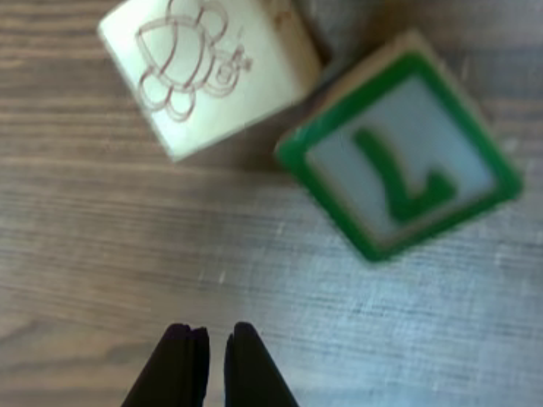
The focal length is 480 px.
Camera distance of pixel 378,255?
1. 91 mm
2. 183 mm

1

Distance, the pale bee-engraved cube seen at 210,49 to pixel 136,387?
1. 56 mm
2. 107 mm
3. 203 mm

1

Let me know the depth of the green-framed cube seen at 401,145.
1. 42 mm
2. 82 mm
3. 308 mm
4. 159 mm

2

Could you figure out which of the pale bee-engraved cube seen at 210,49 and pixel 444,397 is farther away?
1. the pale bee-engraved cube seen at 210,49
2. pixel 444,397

2

